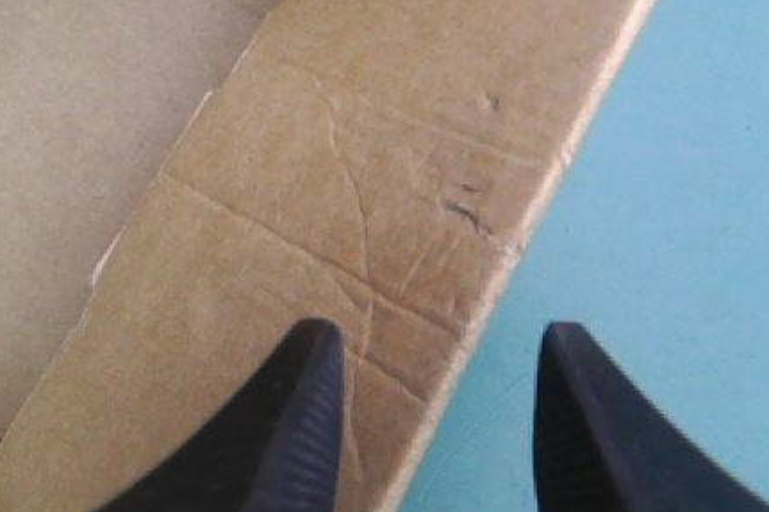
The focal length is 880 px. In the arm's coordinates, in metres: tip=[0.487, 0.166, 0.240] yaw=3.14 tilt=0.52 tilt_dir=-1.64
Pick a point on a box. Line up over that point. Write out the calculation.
Box: at (52, 123)
Where the gripper would land: (431, 368)
Offset right in the picture ~ -0.109 m
Offset up in the picture ~ 0.061 m
Picture right, in the arm's axes = (cos(yaw), sin(yaw)) = (cos(3.14), sin(3.14)) = (-1.000, 0.002)
Picture up, in the arm's axes = (-sin(yaw), cos(yaw)) = (-0.002, -1.000)
Move = offset right * picture right + offset up * picture up = -0.109 * (-1.000, 0.002) + 0.061 * (-0.002, -1.000) = (0.109, -0.061) m
New position = tip + move = (0.487, 0.166) + (0.109, -0.061) = (0.596, 0.105) m
Length of the move = sqrt(0.109**2 + (-0.061)**2) = 0.125 m
Lined up before the move (within 0.02 m)? 0.125 >= 0.02, so no
